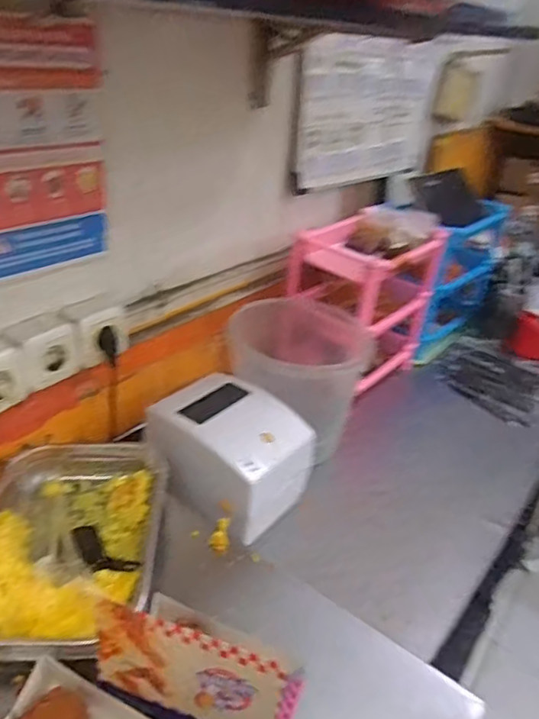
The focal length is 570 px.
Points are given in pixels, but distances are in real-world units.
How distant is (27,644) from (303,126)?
98.1cm

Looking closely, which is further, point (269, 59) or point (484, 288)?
point (484, 288)

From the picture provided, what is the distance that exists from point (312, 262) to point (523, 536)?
123.0 cm

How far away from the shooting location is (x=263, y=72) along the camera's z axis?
0.975m

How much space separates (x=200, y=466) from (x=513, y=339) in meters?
1.131

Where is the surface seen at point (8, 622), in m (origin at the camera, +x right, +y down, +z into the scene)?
(-0.272, 0.274, 0.597)

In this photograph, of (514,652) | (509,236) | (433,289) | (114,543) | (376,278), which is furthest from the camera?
(509,236)

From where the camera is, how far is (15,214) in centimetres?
71.2

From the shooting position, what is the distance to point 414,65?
1.373m

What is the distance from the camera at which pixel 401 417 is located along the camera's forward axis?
1241mm

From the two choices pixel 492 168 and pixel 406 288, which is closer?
pixel 406 288

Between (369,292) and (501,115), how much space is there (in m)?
1.873

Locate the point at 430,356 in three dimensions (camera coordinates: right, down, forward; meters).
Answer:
(0.406, -0.009, 1.439)

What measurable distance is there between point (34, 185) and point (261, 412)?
0.446m

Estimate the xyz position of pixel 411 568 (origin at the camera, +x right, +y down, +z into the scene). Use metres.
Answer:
(0.220, 0.323, 0.886)

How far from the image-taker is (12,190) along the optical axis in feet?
2.291

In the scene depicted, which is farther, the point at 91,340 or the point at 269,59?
the point at 269,59

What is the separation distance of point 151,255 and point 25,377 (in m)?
0.282

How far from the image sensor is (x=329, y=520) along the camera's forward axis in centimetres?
96.6

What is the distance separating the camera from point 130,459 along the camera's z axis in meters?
0.816

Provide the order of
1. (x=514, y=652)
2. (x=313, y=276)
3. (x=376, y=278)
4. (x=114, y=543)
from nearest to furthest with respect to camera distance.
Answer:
1. (x=114, y=543)
2. (x=376, y=278)
3. (x=313, y=276)
4. (x=514, y=652)

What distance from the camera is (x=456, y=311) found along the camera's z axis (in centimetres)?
166.9

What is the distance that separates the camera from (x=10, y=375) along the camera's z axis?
2.344 feet
